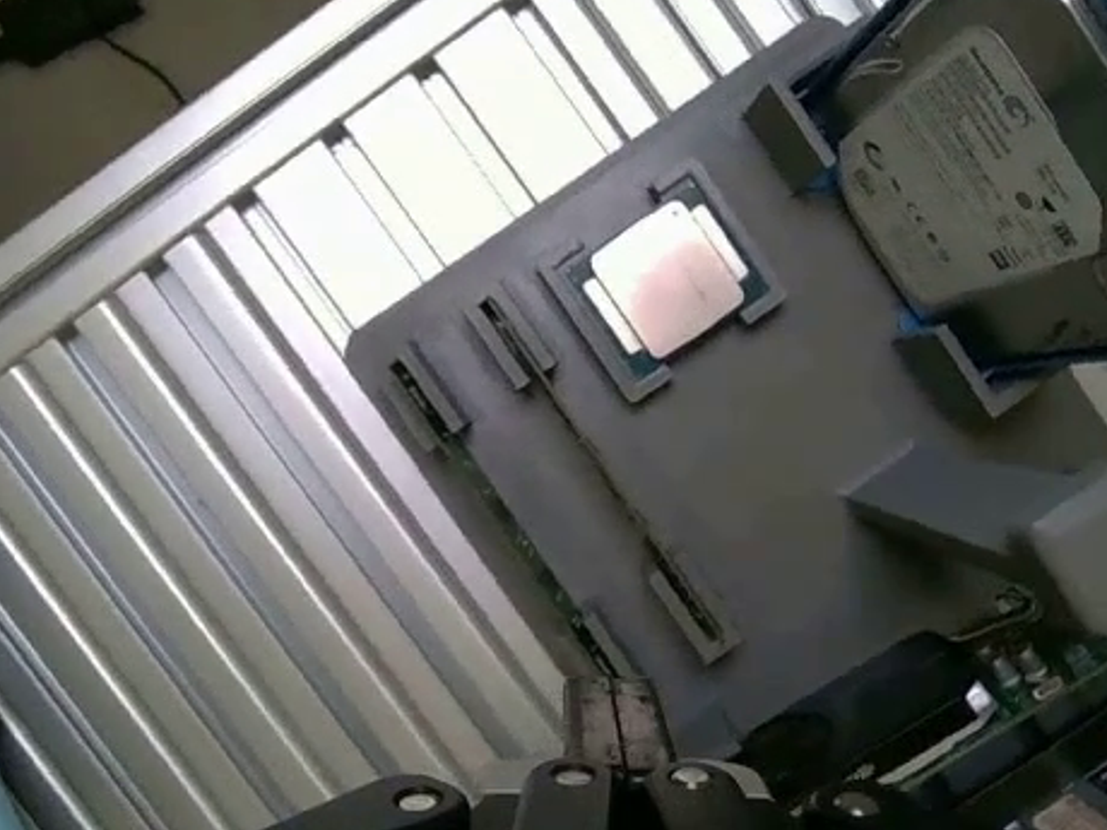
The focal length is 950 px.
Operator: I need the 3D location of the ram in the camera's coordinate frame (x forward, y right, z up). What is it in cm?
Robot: (33.4, -0.3, -4.0)
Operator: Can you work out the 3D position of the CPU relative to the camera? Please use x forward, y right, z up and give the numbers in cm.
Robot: (31.4, 4.5, 5.0)
